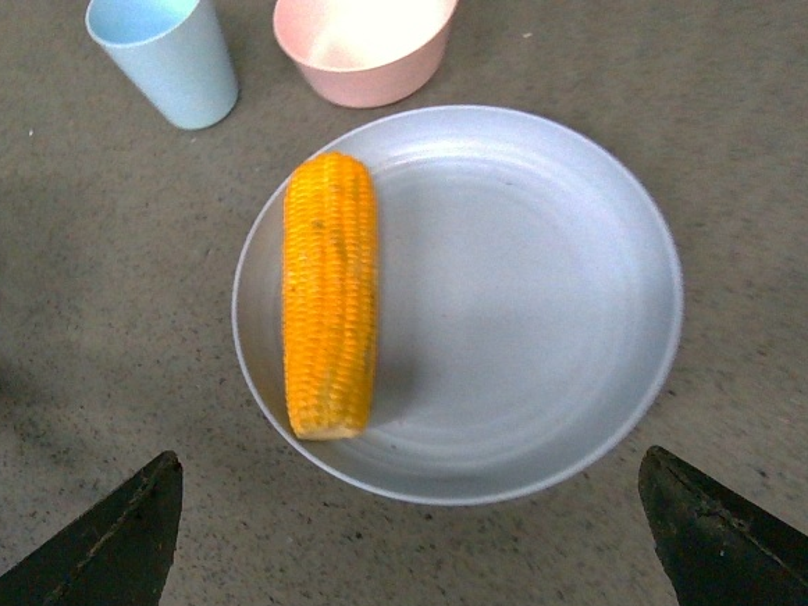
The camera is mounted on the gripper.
[request] How far should the hand move laterally to line up with the corn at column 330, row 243? (in centimeters) Number only. Positive means right.
[reply] -2.5
[request] How far should the hand move laterally to line up with the plate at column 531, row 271? (in centimeters) Number only. Positive means right.
[reply] 8.2
[request] How much farther forward along the approach axis is the plate than the fingertips? (in centimeters) Number only.
[reply] 20.2
